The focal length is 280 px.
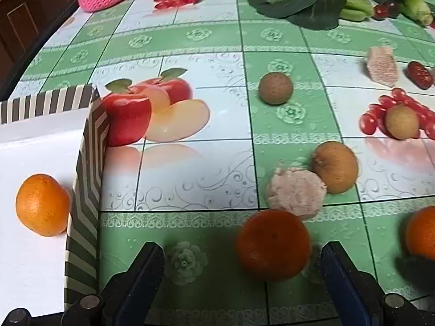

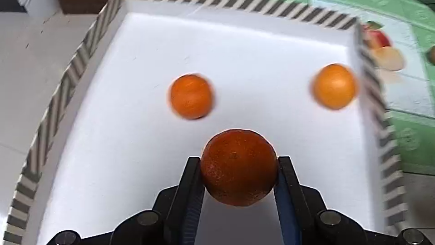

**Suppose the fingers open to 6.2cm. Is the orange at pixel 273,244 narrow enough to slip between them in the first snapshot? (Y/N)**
Y

